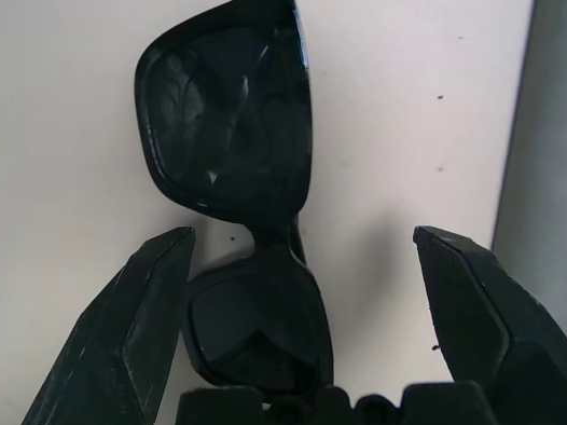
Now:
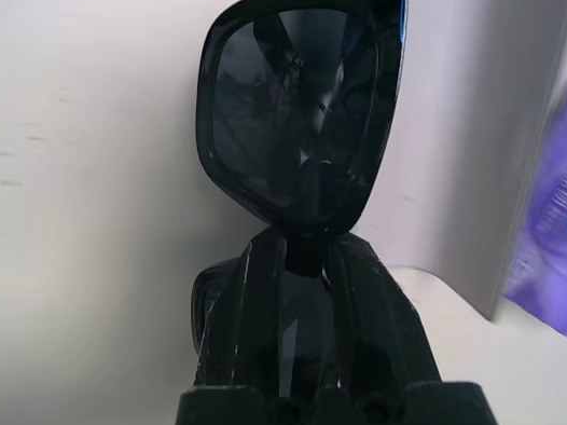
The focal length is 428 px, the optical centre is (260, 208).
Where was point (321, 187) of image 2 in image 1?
moved
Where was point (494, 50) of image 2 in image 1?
out of view
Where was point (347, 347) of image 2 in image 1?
on the gripper
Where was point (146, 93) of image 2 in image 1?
[369, 151]
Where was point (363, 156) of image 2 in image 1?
on the gripper
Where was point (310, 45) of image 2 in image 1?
moved
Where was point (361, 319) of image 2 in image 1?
on the gripper
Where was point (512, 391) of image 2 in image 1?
out of view
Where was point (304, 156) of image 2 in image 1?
moved
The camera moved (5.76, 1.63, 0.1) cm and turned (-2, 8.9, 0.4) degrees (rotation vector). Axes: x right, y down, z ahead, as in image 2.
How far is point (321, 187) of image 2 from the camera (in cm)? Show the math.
Same point in image 1: it moved, so can't triangulate
Depth ~ 11.5 cm
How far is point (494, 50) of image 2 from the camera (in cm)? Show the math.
Same point in image 1: out of view, so can't triangulate
Depth ~ 17.8 cm
